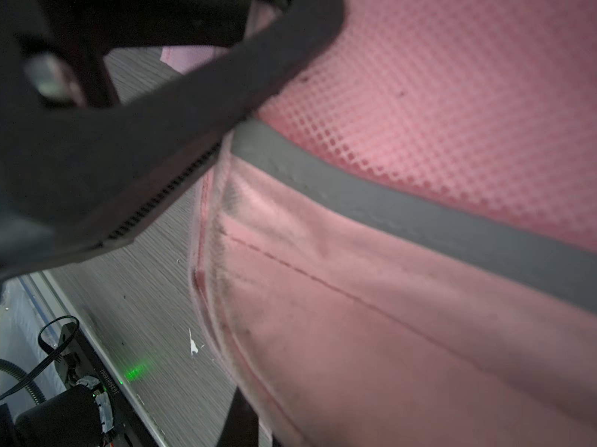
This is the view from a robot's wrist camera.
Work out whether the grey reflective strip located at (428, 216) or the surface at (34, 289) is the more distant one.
The surface at (34, 289).

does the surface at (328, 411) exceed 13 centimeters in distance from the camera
No.

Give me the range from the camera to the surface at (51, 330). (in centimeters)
27.3 centimeters.

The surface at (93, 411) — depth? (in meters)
0.230 meters.

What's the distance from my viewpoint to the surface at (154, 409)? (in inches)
8.8 inches.

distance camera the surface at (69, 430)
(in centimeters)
20.9 centimeters.

